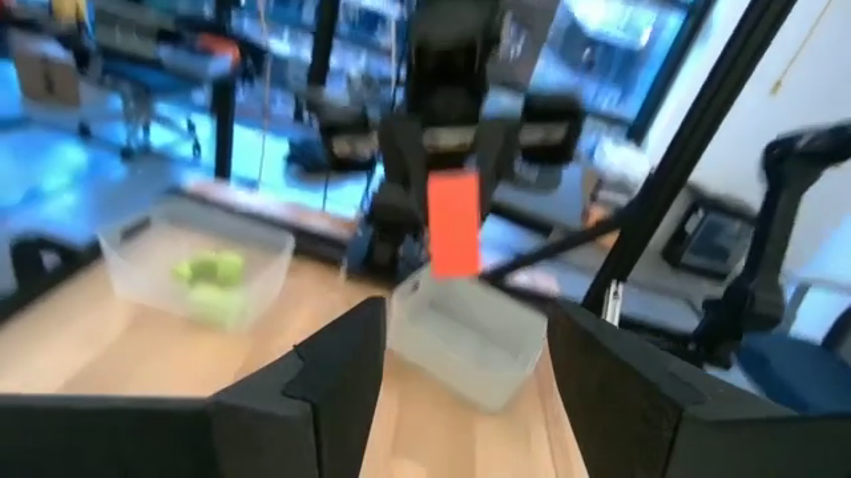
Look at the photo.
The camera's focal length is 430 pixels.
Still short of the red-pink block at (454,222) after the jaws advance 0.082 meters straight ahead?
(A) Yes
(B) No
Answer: (A) Yes
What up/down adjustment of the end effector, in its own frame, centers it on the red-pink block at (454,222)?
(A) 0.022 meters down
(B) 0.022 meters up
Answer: (A) 0.022 meters down
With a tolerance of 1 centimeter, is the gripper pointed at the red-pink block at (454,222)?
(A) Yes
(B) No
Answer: (B) No
